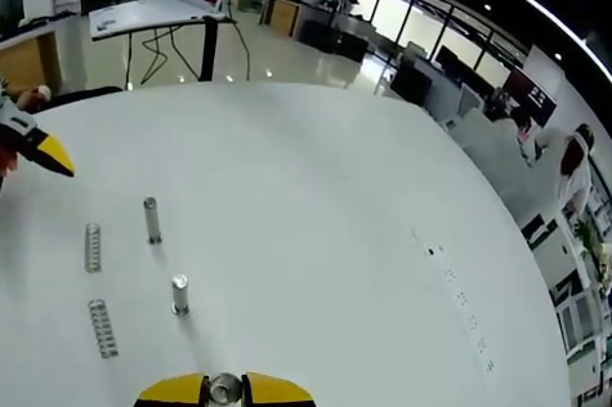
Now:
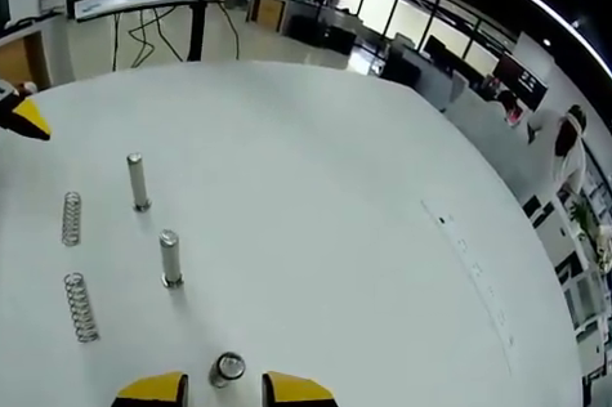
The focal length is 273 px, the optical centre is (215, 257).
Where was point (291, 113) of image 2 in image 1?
[297, 142]
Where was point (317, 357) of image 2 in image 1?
[300, 377]
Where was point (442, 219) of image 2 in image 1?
[431, 250]
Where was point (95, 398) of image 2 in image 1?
[115, 404]
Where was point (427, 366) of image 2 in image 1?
[401, 389]
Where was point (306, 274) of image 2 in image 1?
[296, 305]
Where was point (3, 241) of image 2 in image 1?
[28, 262]
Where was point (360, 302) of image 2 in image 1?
[342, 330]
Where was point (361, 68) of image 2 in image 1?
[372, 76]
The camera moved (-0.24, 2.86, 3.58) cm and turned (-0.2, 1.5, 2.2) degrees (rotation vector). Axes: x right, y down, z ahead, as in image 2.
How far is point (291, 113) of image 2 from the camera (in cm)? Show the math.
In image 1: (297, 142)
Lens distortion: too large to triangulate
Estimated depth ~ 36.9 cm
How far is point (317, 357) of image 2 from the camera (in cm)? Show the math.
In image 1: (300, 377)
Lens distortion: too large to triangulate
Estimated depth ~ 18.5 cm
